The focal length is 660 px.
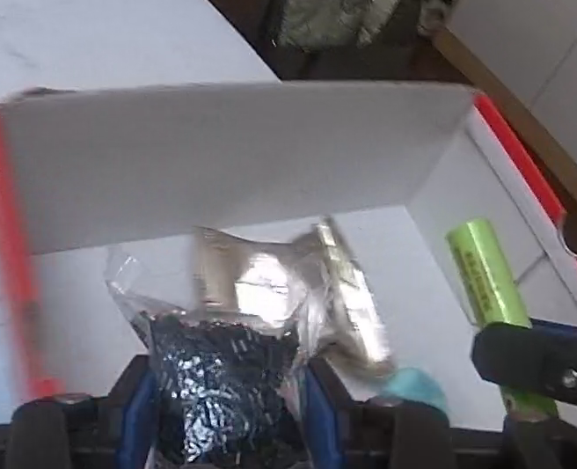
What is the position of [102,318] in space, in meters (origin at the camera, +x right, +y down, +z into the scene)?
(-0.094, 0.043, 0.322)

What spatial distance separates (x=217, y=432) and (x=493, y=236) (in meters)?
0.123

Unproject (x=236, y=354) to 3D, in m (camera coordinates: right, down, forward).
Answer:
(-0.012, 0.027, 0.147)

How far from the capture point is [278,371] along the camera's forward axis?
147 mm

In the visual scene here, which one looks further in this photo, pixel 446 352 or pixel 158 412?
pixel 446 352

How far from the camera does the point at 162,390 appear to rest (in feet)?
0.459

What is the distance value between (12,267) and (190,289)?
0.146 m

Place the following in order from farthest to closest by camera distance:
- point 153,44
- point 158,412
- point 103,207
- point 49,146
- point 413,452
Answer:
point 153,44 > point 103,207 > point 49,146 > point 158,412 > point 413,452

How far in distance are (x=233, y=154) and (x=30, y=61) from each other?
18.7 centimetres

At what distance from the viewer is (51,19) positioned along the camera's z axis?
449mm

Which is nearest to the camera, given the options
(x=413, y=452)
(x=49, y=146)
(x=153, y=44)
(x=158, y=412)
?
(x=413, y=452)

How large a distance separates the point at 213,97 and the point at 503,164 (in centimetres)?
17.7

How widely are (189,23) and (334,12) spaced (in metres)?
0.923

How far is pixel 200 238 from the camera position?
1.126 feet

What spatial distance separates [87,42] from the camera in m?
0.446

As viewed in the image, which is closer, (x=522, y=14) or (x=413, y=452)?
(x=413, y=452)

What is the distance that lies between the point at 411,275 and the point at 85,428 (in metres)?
0.330

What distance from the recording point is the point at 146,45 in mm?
465

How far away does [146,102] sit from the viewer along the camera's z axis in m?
0.281

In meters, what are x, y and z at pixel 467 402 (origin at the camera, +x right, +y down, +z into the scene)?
(0.106, 0.099, 0.370)

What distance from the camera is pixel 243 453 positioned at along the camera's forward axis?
137 millimetres

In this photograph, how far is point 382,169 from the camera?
0.402 m

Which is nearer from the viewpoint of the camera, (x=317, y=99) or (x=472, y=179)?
(x=317, y=99)
